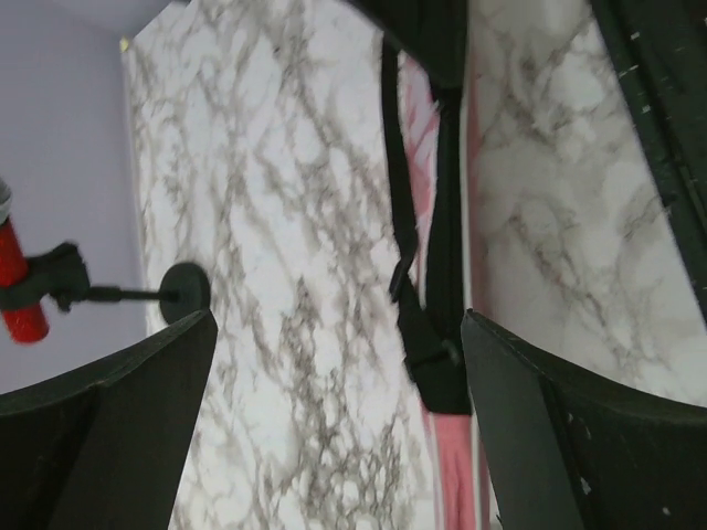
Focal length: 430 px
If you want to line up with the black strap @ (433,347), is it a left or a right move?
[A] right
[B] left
[A]
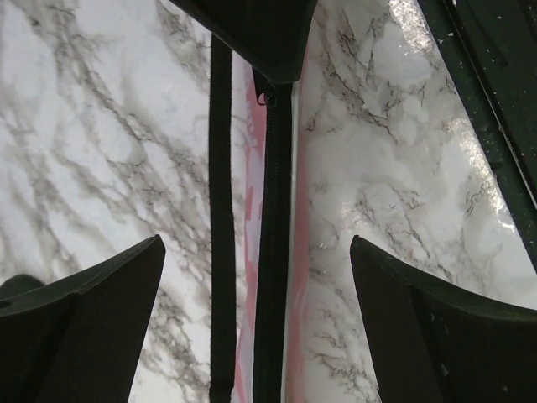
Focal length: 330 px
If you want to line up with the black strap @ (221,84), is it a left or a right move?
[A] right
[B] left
[B]
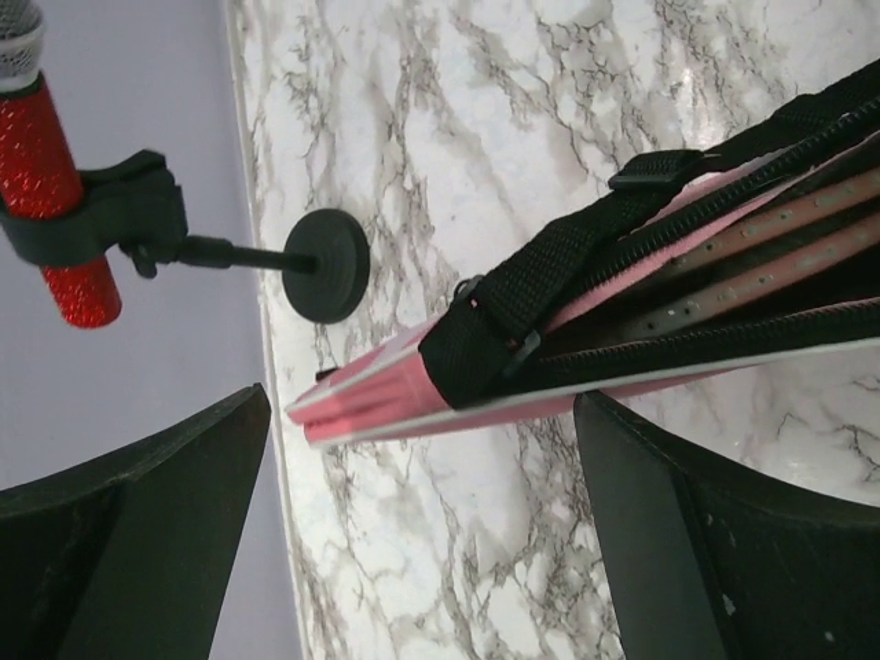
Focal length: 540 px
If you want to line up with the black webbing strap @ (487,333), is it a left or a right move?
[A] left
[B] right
[B]
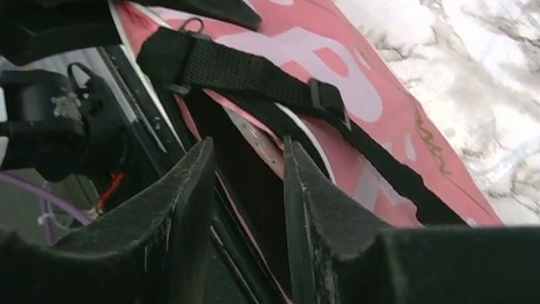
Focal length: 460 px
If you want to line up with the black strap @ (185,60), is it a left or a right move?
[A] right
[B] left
[B]
